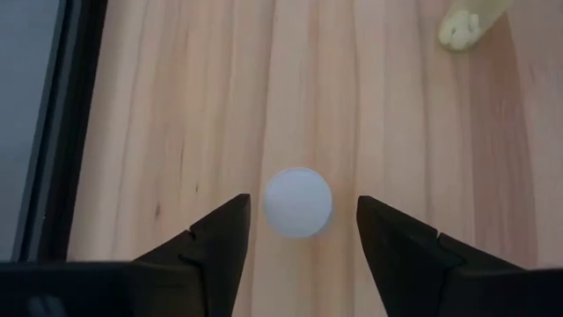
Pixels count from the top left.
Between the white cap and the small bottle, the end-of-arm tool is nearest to the white cap.
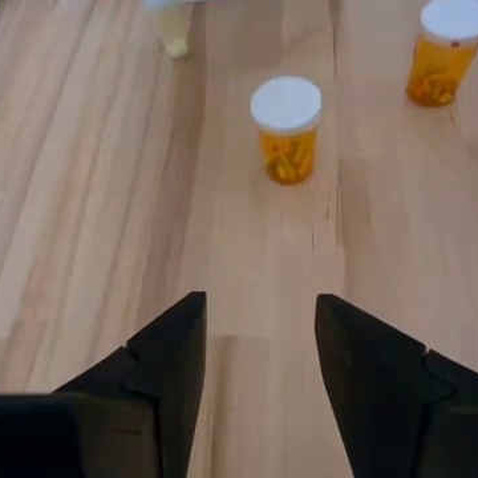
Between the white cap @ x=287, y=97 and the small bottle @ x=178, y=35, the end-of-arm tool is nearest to the white cap.
